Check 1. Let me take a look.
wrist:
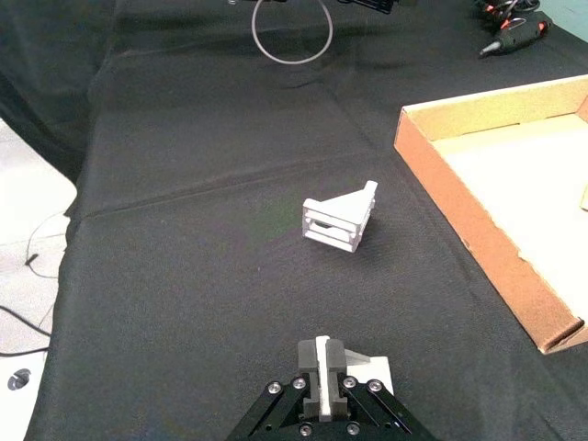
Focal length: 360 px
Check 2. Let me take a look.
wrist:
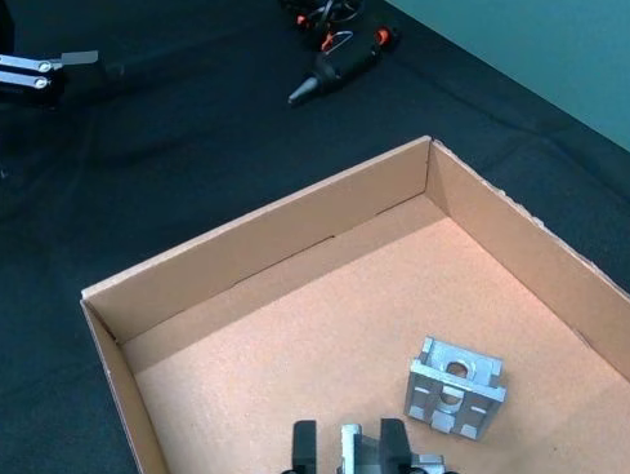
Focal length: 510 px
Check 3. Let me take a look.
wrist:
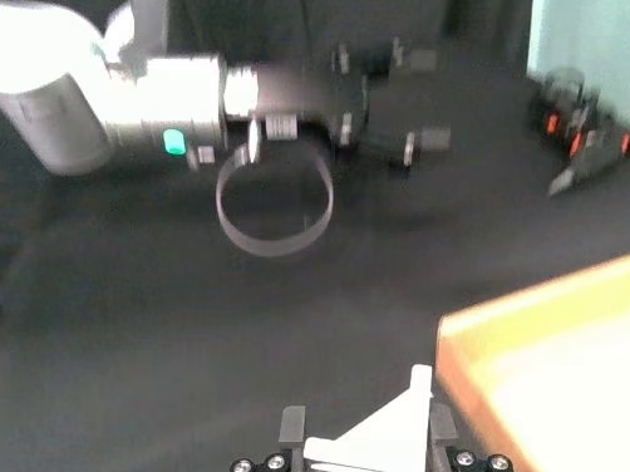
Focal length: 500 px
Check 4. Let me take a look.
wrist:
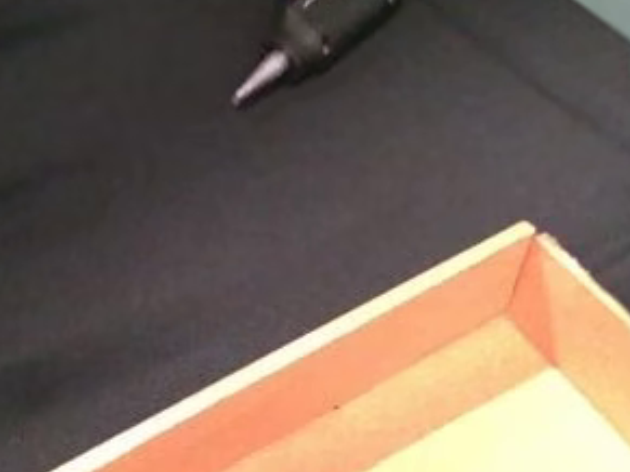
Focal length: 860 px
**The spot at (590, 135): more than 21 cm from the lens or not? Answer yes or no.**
yes

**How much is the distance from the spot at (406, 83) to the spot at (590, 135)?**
It's about 7.2 cm.

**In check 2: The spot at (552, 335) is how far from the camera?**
It's roughly 24.3 cm from the lens.

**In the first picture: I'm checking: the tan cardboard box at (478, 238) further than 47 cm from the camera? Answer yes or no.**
no

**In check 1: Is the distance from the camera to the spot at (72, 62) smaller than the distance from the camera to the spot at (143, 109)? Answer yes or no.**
no

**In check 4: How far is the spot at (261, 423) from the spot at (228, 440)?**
1.1 cm or so.

